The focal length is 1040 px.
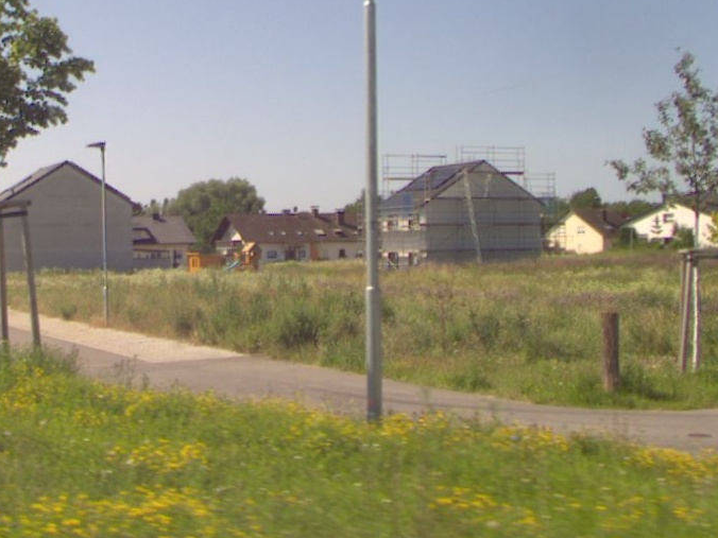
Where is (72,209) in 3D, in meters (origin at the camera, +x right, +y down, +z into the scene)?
(-20.91, -4.20, 73.96)

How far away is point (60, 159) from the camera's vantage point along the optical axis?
73.7 metres

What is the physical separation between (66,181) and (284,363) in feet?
194

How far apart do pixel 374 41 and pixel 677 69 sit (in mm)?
7460

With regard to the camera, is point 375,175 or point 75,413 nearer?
point 75,413

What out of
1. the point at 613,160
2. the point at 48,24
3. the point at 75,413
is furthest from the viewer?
the point at 613,160

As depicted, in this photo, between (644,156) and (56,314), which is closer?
(644,156)

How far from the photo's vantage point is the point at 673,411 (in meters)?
13.1

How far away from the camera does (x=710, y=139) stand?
1561 centimetres

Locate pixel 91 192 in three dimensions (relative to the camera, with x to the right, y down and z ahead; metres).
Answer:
(-19.64, -5.40, 74.62)

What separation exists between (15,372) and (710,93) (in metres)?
11.0

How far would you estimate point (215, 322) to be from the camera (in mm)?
22507

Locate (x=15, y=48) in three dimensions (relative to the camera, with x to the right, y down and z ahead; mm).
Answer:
(-3132, -1955, 9131)

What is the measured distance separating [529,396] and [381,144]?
5.54m

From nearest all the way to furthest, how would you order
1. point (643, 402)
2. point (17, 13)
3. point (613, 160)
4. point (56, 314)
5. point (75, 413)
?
point (75, 413) < point (17, 13) < point (643, 402) < point (613, 160) < point (56, 314)

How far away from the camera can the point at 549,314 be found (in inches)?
937

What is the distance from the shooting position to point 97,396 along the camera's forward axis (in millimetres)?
8124

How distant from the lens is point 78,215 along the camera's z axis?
243 ft

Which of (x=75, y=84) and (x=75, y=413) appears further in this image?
(x=75, y=84)

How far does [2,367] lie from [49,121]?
2417mm

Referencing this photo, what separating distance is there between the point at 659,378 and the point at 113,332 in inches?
577

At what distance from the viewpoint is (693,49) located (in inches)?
627

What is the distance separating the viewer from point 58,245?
73.5m
